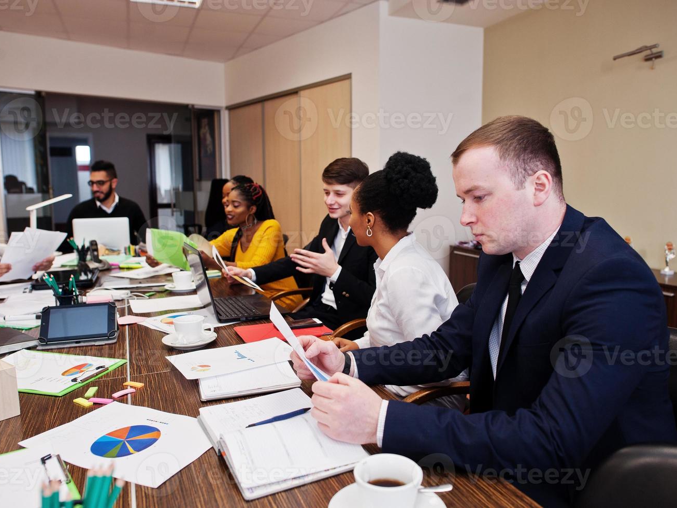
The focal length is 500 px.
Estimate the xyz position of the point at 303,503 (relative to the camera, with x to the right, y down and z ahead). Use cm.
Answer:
(-6, 43, 86)

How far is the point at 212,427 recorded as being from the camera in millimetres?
1078

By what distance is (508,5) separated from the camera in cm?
442

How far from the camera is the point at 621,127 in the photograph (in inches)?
149

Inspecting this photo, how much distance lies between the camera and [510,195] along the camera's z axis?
1224 millimetres

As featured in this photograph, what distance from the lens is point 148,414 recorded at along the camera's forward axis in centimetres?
118

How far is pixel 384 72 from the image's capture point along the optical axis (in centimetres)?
461

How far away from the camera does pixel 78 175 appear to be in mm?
8737

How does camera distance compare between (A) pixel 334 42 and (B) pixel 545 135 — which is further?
(A) pixel 334 42

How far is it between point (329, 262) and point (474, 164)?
1.32m

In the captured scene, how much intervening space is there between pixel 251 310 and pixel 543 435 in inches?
55.5

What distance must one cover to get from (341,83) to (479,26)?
1487mm

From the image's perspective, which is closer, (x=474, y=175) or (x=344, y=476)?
(x=344, y=476)

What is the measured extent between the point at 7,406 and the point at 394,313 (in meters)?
1.20

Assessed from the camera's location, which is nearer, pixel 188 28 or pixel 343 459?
pixel 343 459

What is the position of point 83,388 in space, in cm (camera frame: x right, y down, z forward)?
(-70, 37, 136)

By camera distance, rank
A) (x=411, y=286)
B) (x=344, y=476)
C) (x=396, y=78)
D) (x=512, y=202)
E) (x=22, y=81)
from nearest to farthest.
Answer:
(x=344, y=476) < (x=512, y=202) < (x=411, y=286) < (x=396, y=78) < (x=22, y=81)

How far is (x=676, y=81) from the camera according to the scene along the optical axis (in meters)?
3.38

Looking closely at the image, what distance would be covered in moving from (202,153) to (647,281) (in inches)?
274

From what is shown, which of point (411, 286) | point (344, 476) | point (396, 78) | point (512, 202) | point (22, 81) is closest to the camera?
point (344, 476)

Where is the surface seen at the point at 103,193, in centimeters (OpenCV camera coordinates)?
(-246, -64, 523)

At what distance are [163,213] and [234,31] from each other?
10.7 ft

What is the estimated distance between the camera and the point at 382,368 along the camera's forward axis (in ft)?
4.87
